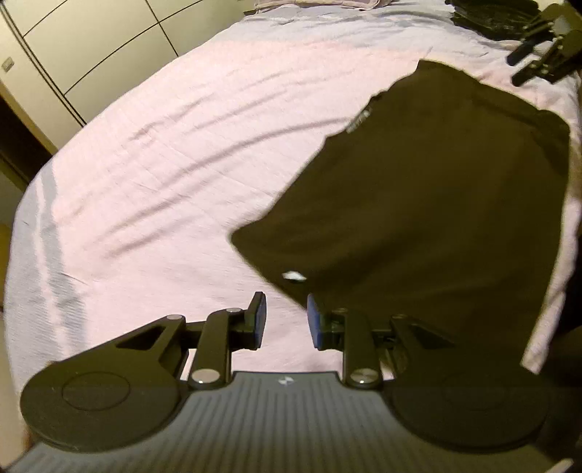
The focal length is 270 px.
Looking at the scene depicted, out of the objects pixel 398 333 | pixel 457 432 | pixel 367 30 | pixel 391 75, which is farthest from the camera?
pixel 367 30

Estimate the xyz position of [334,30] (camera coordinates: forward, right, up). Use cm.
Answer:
(58.1, 13.5, 59.1)

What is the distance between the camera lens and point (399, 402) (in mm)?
49

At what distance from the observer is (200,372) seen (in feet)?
0.205

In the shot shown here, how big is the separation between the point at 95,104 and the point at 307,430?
2218mm

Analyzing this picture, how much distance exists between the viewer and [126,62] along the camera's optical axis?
1.375 metres

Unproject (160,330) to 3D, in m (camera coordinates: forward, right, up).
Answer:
(0.084, -0.045, -0.032)

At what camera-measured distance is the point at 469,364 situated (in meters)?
0.054

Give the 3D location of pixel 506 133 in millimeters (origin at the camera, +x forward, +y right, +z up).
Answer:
(236, 280, 135)

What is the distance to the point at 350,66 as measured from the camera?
433mm

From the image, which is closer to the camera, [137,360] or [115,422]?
[115,422]

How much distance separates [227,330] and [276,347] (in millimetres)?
128

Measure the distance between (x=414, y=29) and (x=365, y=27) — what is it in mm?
139

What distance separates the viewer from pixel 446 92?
296 mm

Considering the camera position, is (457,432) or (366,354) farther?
(366,354)

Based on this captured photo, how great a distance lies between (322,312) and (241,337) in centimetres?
3.4

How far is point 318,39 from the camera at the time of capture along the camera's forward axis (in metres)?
0.559

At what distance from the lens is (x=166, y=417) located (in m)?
0.044

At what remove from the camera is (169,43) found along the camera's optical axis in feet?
4.853

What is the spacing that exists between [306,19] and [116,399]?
3.480 feet

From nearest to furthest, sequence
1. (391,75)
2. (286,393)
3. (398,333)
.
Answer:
(286,393), (398,333), (391,75)

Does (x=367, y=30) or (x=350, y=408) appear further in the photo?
(x=367, y=30)

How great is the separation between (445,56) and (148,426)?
0.680m
